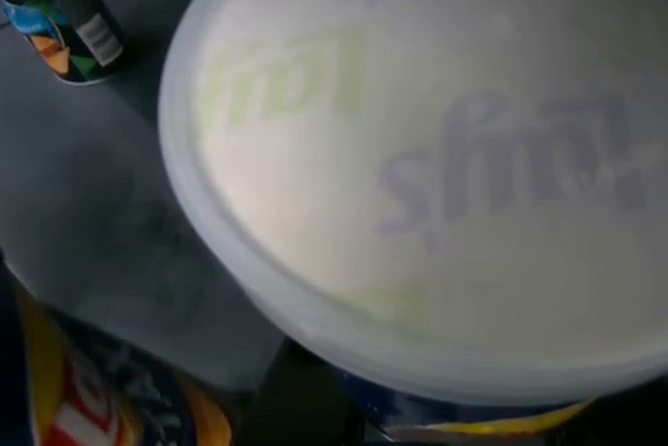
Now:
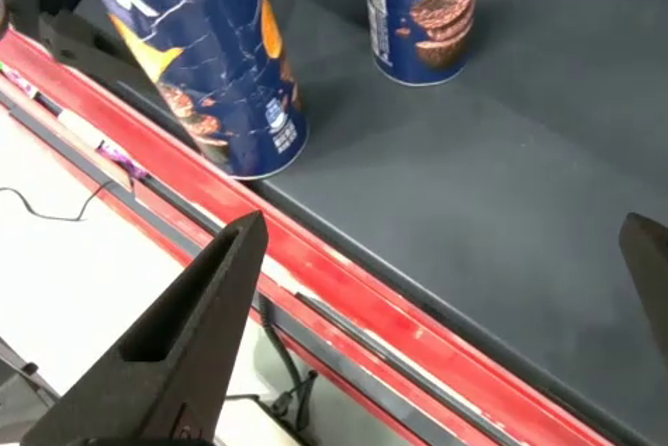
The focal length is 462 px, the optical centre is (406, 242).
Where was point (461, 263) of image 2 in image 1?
out of view
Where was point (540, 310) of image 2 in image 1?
out of view
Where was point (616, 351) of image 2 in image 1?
out of view
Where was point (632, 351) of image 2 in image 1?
out of view
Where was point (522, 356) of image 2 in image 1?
out of view
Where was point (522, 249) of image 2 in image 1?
out of view
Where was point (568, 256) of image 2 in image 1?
out of view
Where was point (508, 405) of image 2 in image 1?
out of view
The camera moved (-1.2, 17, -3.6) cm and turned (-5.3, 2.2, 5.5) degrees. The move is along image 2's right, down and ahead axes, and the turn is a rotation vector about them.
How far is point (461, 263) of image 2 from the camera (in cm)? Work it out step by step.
Same point in image 1: out of view, so can't triangulate
Depth ≈ 22.3 cm
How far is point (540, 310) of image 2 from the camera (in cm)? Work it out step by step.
Same point in image 1: out of view, so can't triangulate
Depth ≈ 21.4 cm
